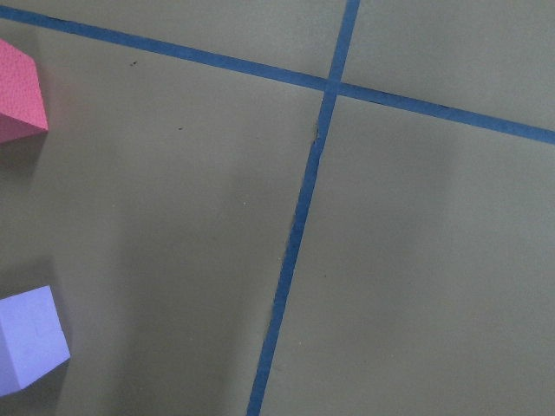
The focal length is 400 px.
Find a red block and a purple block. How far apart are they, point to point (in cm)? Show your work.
Red block: pixel (17, 95), depth ≈ 29.5 cm
Purple block: pixel (31, 343), depth ≈ 27.7 cm
Offset in the image plane ≈ 17.9 cm
Depth offset = 29.5 - 27.7 = 1.8 cm
Total distance = √(offset in the image plane² + depth offset²) = √(17.9² + 1.8²) = 18.0 cm
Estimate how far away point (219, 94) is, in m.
0.318
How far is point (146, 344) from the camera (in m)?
0.315
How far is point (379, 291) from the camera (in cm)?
31.1
